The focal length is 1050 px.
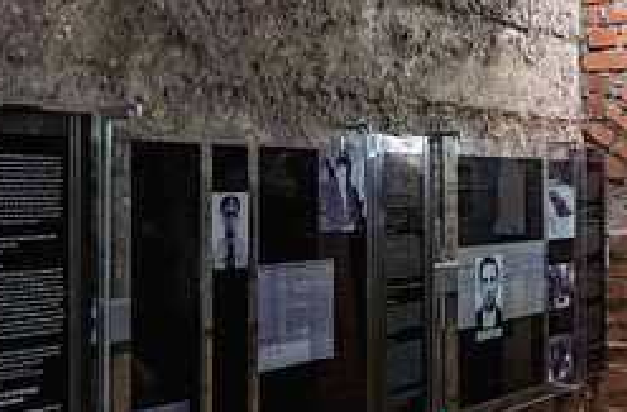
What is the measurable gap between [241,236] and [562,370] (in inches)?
69.4

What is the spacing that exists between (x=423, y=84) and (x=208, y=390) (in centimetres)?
130

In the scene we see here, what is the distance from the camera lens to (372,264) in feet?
9.32

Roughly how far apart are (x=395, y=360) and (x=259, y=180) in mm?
760

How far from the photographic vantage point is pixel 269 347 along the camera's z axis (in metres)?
2.56

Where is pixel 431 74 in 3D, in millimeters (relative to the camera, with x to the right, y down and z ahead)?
(369, -409, 3294)

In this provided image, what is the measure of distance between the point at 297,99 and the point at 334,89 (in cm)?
16

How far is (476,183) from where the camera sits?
3.24m

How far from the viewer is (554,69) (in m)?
3.99

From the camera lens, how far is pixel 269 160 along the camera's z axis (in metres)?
2.56

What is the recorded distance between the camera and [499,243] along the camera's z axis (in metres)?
3.37

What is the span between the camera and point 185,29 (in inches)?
98.3

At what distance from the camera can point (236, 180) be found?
2.47 m

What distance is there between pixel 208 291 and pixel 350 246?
20.2 inches

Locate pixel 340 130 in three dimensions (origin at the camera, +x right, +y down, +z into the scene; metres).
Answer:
(0.07, -0.20, 2.77)

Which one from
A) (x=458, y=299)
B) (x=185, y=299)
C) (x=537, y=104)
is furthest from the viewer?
(x=537, y=104)

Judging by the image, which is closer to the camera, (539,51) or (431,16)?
(431,16)

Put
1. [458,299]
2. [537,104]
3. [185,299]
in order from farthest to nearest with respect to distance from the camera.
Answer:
1. [537,104]
2. [458,299]
3. [185,299]

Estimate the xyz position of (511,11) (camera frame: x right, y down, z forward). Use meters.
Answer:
(0.70, -0.69, 3.73)

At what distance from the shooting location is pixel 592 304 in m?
4.03

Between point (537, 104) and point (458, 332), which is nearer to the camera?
point (458, 332)

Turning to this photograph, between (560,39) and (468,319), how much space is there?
1.35 m

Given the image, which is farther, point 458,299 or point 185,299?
point 458,299
